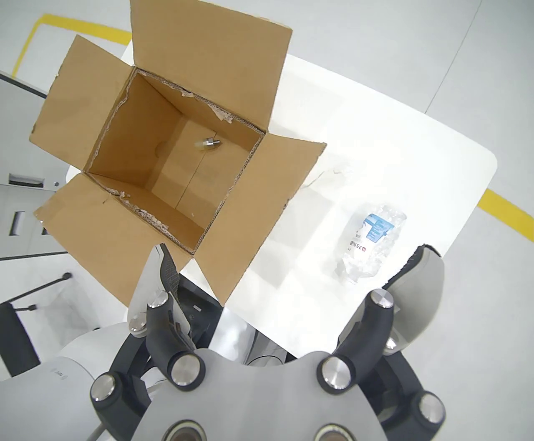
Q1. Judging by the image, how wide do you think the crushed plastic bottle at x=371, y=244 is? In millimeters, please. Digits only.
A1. 77

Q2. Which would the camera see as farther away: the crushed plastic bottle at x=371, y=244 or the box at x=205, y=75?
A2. crushed plastic bottle

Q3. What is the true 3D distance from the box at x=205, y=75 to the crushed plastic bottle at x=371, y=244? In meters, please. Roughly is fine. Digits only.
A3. 0.41

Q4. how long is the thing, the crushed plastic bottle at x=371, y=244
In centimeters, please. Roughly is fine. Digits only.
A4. 16

